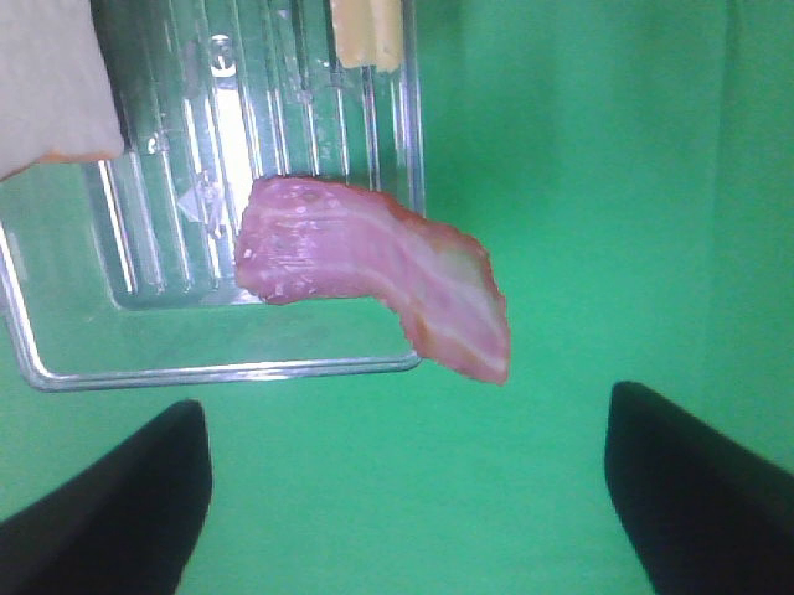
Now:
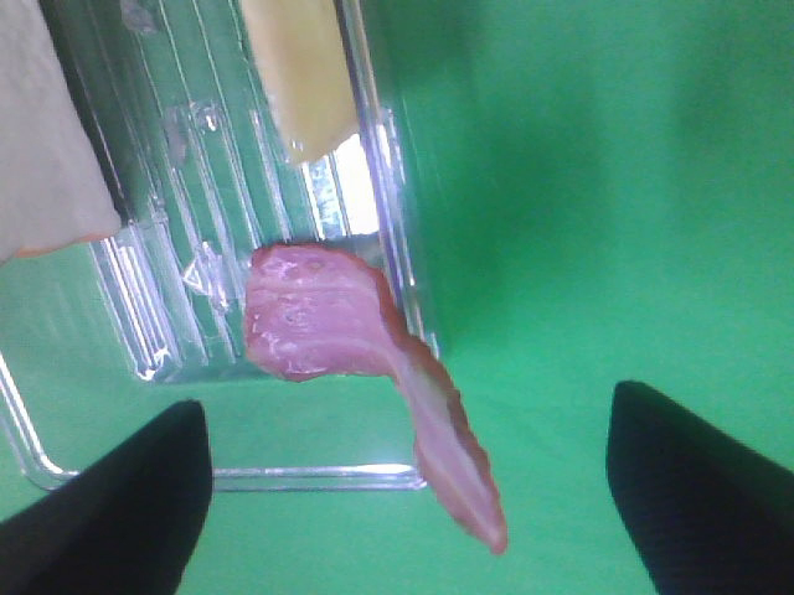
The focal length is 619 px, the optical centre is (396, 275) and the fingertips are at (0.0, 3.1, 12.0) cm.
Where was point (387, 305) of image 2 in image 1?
[406, 210]
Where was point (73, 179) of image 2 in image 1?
[93, 96]
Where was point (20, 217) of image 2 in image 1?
[53, 123]
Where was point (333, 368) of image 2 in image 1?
[315, 293]
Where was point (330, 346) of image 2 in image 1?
[317, 271]
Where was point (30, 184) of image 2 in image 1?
[61, 93]
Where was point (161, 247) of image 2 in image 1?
[159, 175]
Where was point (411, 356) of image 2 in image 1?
[433, 240]
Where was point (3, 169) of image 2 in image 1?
[42, 73]
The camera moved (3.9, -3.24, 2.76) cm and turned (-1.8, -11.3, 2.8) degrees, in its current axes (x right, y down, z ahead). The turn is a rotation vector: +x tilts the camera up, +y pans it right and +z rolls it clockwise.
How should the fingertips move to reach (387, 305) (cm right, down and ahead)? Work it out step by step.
Same point in image 1: (406, 210)
Lens distortion: small
Corrected for the turn = (406, 210) rotated by (1.8, 11.3, -2.8) degrees = (527, 185)
Disparity in x = 527 - 387 = 140 px
Pixels from centre = 527 - 396 = 131 px
Depth = (focal length * move right - pixels from centre * move ahead) / disparity = (619 * 3.9 - 131 * 2.76) / 140 = (2414.1 - 361.56) / 140 = 2052.54 / 140 = 14.7 cm
Right of the camera = (x - centre x) * depth / focal length = (387 - 396) * 14.7 / 619 = -0.2 cm
Down from the camera = (y - centre y) * depth / focal length = (305 - 275) * 14.7 / 619 = 0.7 cm
Offset = (right, down, depth) - fingertips = (-0.2, 0.7, 14.7) - (0.0, 3.1, 12.0) = (-0.2, -2.4, 2.7) cm
Between the fingers? no
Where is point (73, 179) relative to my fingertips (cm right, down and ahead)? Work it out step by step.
Same point in image 1: (93, 96)
Lens distortion: small
Corrected for the turn = (93, 96) rotated by (1.8, 11.3, -2.8) degrees = (223, 100)
Disparity in x = 223 - 73 = 150 px
Pixels from centre = 223 - 396 = -173 px
Depth = (focal length * move right - pixels from centre * move ahead) / disparity = (619 * 3.9 - (-173) * 2.76) / 150 = (2414.1 - (-477.48)) / 150 = 2891.58 / 150 = 19.3 cm
Right of the camera = (x - centre x) * depth / focal length = (73 - 396) * 19.3 / 619 = -10.1 cm
Down from the camera = (y - centre y) * depth / focal length = (179 - 275) * 19.3 / 619 = -3.0 cm
Offset = (right, down, depth) - fingertips = (-10.1, -3.0, 19.3) - (0.0, 3.1, 12.0) = (-10.1, -6.1, 7.3) cm
Between the fingers? no
